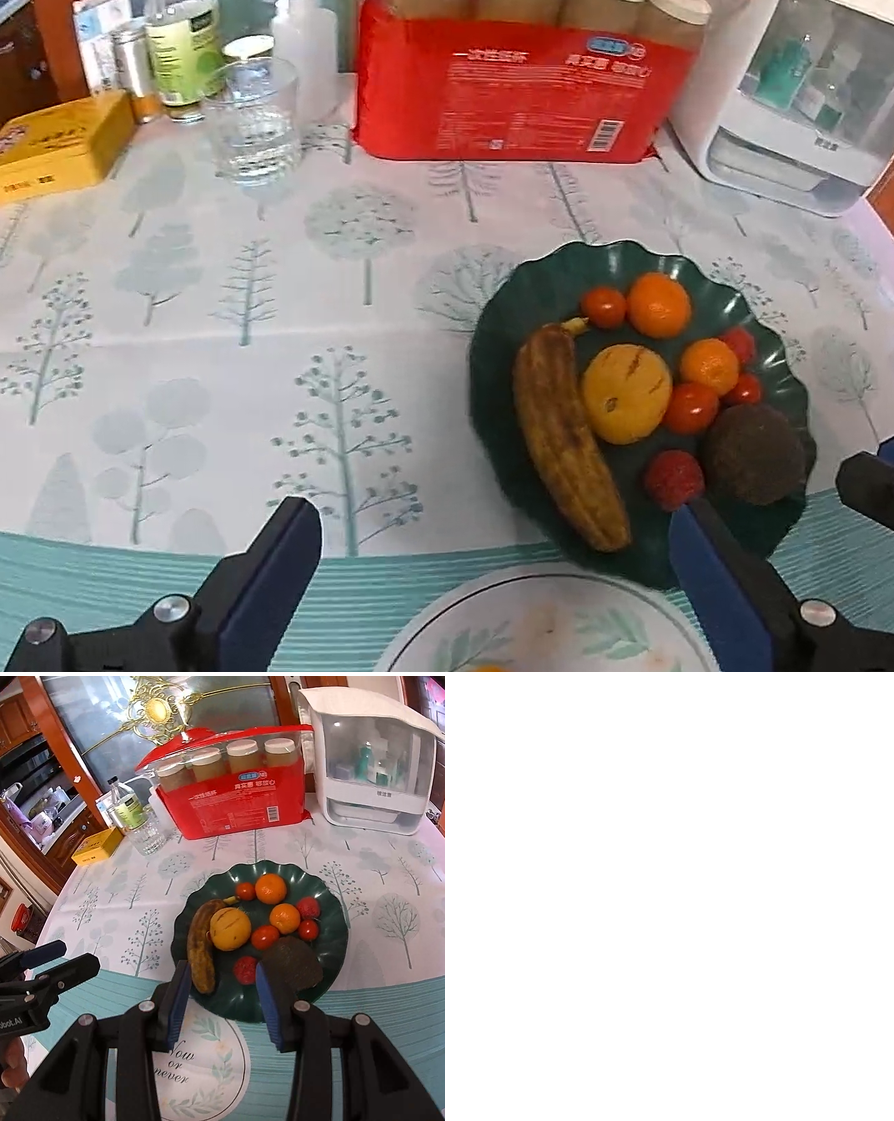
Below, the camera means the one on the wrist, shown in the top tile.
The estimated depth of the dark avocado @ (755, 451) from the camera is 25.5 centimetres.
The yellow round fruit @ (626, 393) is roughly 5.0 centimetres across.
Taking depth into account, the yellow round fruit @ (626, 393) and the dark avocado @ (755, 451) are 8.4 centimetres apart.
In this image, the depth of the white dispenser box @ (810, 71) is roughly 36.5 centimetres.
